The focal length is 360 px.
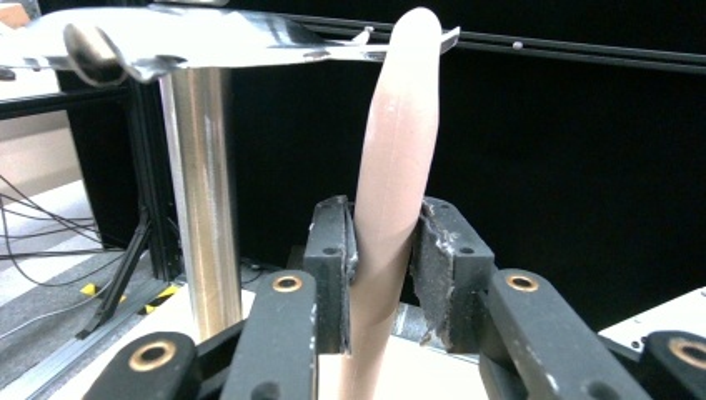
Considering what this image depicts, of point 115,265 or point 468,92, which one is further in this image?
point 115,265

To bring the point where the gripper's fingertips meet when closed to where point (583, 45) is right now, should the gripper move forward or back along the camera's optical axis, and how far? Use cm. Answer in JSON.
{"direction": "forward", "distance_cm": 59.2}

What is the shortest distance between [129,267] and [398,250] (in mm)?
1352

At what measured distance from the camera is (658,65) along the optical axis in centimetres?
68.0

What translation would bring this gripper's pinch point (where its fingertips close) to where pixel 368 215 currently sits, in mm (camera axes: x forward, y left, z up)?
(-19, 5, 3)

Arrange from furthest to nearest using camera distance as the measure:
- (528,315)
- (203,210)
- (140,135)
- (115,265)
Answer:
(115,265), (140,135), (203,210), (528,315)

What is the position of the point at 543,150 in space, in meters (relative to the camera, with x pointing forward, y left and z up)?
(0.831, -0.440, 0.114)

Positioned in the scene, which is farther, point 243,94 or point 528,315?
point 243,94

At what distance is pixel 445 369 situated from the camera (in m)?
0.479

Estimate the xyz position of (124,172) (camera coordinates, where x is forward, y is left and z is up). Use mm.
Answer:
(1191, 760, 92)

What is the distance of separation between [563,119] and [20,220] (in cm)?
194.5

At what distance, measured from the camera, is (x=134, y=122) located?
111.4 cm

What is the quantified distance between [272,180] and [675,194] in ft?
3.418

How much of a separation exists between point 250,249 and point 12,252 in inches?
38.23

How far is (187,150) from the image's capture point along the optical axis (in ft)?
0.356

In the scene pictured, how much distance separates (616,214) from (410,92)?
0.963 m

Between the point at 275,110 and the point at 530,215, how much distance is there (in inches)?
29.67

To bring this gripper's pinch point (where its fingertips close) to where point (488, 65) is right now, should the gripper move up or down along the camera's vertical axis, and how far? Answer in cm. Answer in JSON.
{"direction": "up", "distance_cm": 30.4}

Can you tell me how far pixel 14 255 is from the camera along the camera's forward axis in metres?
1.403

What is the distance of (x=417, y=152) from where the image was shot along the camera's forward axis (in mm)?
87

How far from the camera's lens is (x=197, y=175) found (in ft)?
0.369

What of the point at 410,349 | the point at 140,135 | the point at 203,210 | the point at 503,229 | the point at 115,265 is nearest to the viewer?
the point at 203,210

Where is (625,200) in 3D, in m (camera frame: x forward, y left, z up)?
(0.816, -0.620, -0.001)

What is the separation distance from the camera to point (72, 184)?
1454mm

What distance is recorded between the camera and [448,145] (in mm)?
903

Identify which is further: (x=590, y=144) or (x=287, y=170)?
(x=287, y=170)

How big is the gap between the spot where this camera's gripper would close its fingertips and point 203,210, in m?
0.058
